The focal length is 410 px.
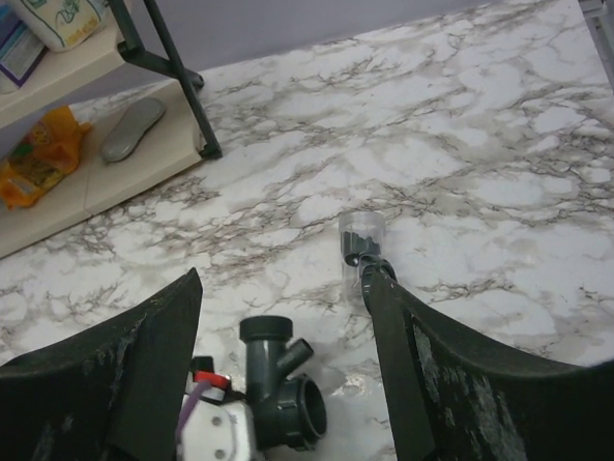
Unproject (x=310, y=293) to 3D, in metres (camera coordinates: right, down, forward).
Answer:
(0.004, 0.080, 0.518)

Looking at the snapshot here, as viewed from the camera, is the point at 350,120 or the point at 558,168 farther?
the point at 350,120

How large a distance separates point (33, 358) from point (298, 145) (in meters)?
0.60

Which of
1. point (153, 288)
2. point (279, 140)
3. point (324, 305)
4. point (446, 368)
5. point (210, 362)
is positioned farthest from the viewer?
point (279, 140)

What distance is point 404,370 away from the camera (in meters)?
0.10

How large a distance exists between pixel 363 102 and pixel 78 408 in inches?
25.42

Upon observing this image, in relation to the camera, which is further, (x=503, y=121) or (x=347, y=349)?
(x=503, y=121)

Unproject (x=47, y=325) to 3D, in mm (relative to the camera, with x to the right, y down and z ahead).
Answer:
(-415, 152, 636)

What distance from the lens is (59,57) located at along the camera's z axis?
1.860 ft

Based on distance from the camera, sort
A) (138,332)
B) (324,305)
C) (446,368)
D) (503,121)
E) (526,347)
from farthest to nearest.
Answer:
(503,121)
(324,305)
(526,347)
(138,332)
(446,368)

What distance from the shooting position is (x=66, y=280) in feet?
2.21

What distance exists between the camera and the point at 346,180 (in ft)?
1.93

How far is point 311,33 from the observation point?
76.4 cm

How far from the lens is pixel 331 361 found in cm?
46.8

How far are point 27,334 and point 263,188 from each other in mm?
449

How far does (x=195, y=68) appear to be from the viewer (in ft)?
2.83

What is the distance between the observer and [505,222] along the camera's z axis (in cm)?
48.2

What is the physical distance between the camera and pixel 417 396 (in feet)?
0.30

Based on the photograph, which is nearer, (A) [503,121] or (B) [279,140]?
(A) [503,121]

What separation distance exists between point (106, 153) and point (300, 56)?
40.7 cm

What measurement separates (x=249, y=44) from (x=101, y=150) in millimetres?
351

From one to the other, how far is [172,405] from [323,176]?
0.51 meters

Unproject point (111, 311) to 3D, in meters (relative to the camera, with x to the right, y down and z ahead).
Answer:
(-0.297, 0.122, 0.609)
